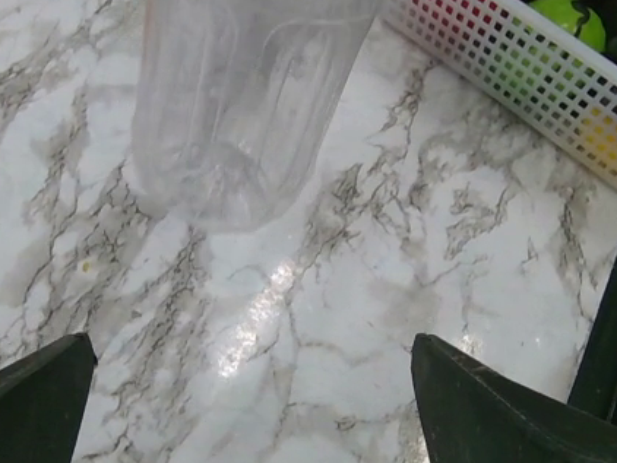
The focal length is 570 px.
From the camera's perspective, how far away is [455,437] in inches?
4.57

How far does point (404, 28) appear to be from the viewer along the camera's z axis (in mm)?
529

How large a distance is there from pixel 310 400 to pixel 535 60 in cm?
30.3

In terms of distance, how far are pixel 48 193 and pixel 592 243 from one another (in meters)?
0.41

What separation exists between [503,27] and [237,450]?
0.36 m

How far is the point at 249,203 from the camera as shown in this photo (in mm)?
422

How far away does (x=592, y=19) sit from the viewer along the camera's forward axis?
453mm

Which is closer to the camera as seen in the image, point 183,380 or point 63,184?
point 183,380

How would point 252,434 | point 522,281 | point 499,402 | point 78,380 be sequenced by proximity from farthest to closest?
1. point 522,281
2. point 252,434
3. point 78,380
4. point 499,402

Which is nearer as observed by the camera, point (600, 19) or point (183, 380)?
point (183, 380)

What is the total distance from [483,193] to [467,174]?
20 mm

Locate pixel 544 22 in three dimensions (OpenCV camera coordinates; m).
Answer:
(0.161, -0.142, 0.412)

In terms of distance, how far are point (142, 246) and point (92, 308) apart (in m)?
0.06

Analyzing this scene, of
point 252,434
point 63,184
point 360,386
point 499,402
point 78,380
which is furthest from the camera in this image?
point 63,184

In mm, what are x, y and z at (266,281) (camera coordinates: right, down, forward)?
(-29, 35, 393)

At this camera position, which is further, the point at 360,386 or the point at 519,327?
the point at 519,327

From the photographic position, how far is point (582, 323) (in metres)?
0.42

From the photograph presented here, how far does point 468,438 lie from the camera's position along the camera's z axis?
4.26 inches

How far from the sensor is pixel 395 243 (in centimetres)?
42.7

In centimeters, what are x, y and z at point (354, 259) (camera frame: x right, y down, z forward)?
(3.2, 2.0, 41.4)

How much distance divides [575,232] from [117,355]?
1.167 ft

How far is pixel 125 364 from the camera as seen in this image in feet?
1.14

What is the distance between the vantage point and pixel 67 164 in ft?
1.35
